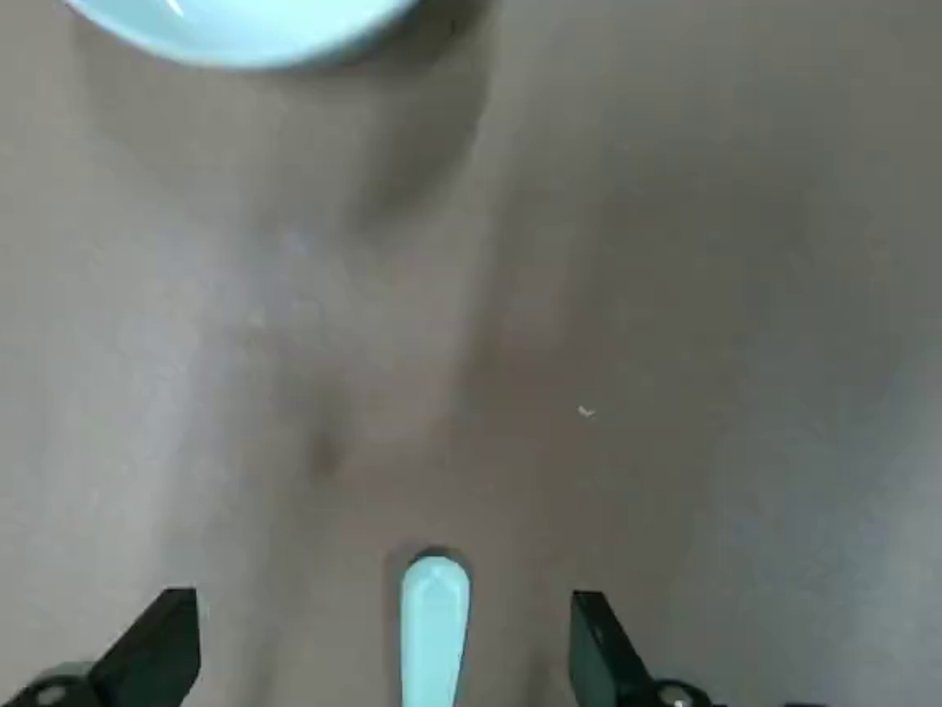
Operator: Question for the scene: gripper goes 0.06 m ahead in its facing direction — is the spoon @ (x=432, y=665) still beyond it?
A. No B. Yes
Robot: A
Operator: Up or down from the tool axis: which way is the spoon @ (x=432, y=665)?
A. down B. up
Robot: A
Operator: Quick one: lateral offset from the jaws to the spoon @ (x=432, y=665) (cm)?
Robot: Right: 1.1 cm.
